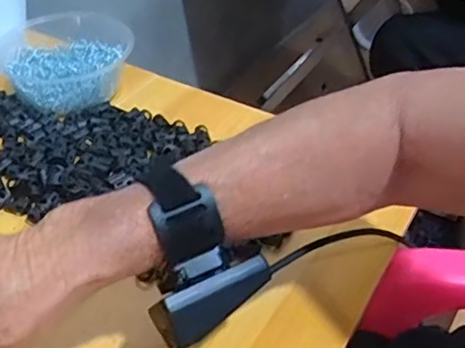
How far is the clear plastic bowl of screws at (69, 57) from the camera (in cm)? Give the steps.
Opposite edges: (6, 67), (123, 67)
Actual size: about 12.6 cm
Apparent size = 123 - 6 = 117 px
Focal length: about 560 px
Depth = focal length * actual size / apparent size = 560 * 12.6 / 117 = 60.3 cm
